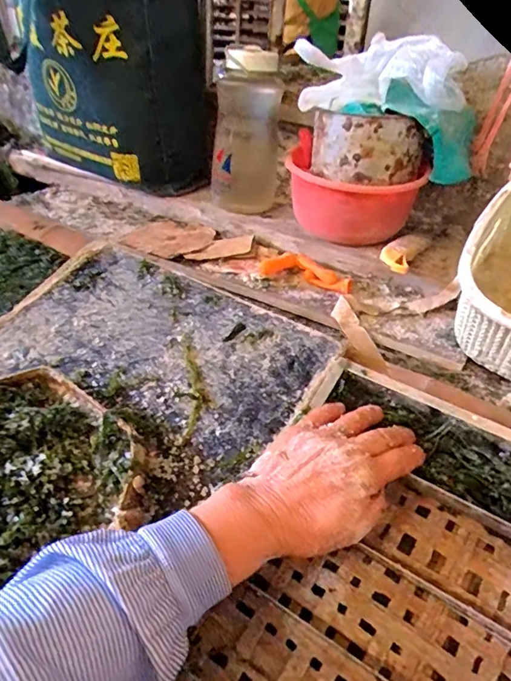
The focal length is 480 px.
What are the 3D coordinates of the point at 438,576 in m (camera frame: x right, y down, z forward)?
(0.129, 0.166, 0.340)

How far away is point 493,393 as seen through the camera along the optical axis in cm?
47.4

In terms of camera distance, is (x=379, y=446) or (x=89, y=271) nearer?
(x=379, y=446)

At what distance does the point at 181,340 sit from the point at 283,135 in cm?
44.4

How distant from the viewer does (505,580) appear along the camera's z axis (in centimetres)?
33.6

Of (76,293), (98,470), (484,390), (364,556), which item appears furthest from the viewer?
(76,293)

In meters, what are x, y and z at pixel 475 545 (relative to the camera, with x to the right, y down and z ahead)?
(0.159, 0.149, 0.350)

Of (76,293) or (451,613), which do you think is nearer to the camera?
(451,613)

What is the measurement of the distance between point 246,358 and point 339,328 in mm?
131

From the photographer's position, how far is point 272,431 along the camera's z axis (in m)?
0.41

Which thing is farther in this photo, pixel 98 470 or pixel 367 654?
pixel 98 470

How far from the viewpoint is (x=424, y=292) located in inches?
22.82

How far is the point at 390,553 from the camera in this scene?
1.149 ft

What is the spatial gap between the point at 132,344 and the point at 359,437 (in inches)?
9.78

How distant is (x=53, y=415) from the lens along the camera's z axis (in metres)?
0.43

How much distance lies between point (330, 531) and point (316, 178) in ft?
1.34

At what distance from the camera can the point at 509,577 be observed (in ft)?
1.10

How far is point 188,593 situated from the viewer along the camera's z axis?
273 millimetres

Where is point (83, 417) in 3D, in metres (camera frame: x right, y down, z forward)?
(-0.153, 0.069, 0.431)

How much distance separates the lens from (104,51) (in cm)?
62.6

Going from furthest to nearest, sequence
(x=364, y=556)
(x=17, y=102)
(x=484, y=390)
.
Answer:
(x=17, y=102) → (x=484, y=390) → (x=364, y=556)

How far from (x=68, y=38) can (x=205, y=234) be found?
0.31 metres

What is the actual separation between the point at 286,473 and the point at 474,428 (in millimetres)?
159
